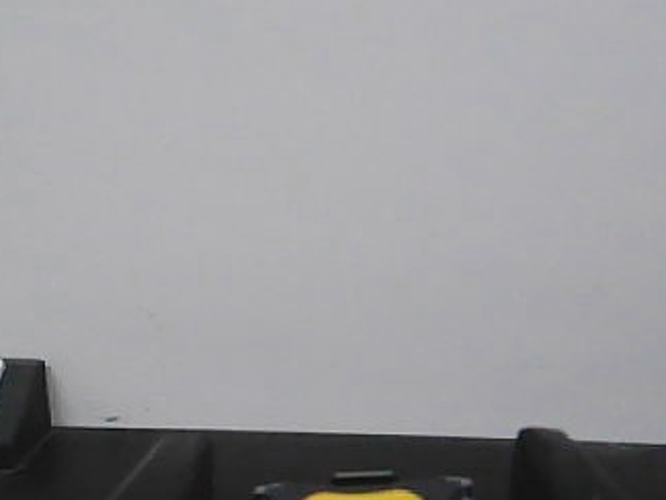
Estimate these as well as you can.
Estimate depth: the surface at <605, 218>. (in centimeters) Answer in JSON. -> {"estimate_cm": 88.2}
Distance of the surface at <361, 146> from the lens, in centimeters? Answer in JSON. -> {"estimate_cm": 87.3}
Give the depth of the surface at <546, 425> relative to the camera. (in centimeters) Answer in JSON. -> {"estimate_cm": 94.0}
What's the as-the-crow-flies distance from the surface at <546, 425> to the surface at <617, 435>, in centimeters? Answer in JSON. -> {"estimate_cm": 6.7}
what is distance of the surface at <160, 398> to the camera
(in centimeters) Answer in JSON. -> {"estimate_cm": 96.6}
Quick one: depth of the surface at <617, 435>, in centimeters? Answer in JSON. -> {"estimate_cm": 93.9}
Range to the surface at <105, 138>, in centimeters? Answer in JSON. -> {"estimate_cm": 88.7}
